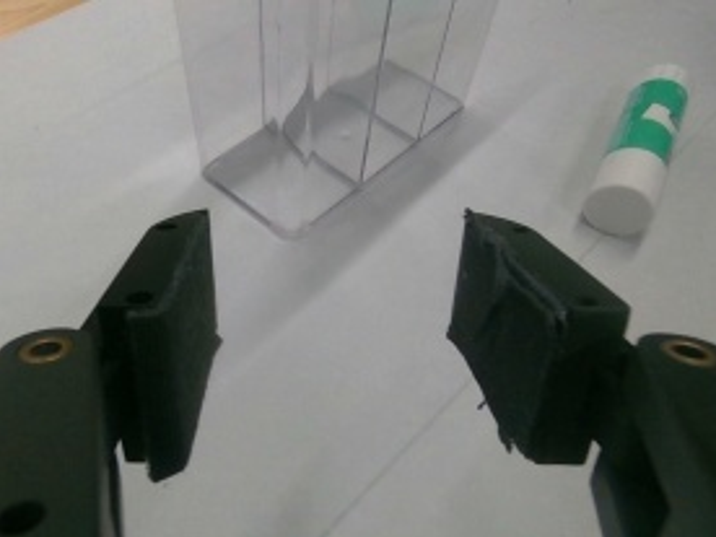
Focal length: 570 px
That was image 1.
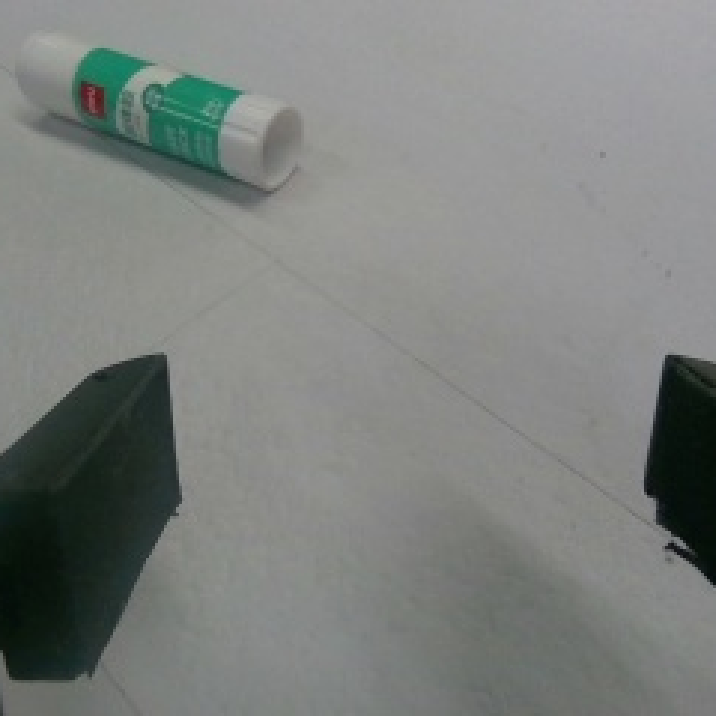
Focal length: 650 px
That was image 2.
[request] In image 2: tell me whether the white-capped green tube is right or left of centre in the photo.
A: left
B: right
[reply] A
